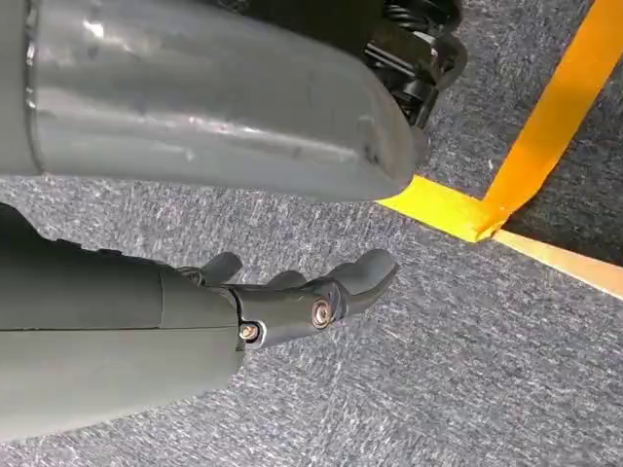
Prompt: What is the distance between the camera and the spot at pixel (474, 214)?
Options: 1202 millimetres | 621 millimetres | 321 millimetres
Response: 621 millimetres

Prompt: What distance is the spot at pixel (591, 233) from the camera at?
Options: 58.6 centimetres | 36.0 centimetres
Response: 58.6 centimetres

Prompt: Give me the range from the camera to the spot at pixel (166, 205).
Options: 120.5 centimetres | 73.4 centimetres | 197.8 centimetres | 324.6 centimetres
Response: 73.4 centimetres

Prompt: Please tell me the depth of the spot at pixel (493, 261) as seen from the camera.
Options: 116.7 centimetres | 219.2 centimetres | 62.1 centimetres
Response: 62.1 centimetres

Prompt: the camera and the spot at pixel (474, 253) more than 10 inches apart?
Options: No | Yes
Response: Yes

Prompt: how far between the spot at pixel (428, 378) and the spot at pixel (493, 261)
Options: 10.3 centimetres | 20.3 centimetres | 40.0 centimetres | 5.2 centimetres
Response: 20.3 centimetres

